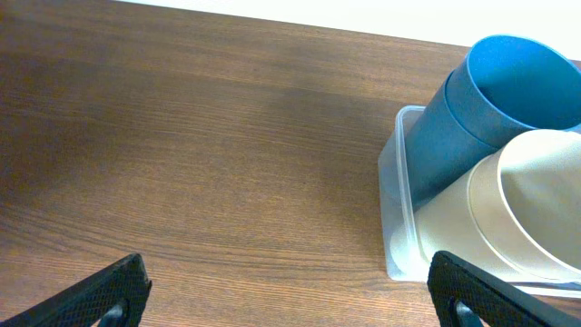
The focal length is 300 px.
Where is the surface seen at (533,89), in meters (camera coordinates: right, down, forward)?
(0.211, -0.065, 0.254)

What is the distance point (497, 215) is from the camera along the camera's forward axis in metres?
0.174

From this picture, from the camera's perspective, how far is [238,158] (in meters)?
0.391

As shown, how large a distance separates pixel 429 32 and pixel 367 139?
0.251 metres

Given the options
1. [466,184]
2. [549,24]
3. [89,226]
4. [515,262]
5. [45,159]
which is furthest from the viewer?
[549,24]

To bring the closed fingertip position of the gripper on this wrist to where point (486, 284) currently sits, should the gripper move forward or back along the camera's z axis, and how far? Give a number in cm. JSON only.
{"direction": "back", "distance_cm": 2.5}

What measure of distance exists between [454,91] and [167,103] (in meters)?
0.362

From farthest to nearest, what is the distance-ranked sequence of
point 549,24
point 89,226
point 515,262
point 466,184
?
point 549,24, point 89,226, point 466,184, point 515,262

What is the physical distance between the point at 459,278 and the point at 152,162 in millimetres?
376

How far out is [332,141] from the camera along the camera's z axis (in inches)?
16.28

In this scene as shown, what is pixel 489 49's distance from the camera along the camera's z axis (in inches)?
9.50

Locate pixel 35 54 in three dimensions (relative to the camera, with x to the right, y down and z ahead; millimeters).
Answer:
(-387, -166, 443)

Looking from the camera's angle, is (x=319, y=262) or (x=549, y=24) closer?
(x=319, y=262)

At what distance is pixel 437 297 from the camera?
91 millimetres

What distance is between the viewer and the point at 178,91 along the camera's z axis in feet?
1.418

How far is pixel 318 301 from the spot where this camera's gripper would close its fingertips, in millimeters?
257

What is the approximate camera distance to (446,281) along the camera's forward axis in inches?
3.40

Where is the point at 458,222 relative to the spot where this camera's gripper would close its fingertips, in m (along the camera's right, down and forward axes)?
(0.122, 0.008, 0.116)

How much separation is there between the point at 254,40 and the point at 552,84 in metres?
0.396

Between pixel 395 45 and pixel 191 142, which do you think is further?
pixel 395 45

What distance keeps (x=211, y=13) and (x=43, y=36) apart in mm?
266

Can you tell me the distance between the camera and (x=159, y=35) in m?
0.478

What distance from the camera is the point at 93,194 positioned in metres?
0.355

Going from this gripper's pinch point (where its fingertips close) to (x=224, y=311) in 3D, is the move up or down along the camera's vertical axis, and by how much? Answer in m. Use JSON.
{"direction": "down", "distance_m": 0.122}

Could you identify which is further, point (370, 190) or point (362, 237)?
point (370, 190)

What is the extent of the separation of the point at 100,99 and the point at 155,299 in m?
0.289

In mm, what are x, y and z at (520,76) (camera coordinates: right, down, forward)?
(200, -76, 254)
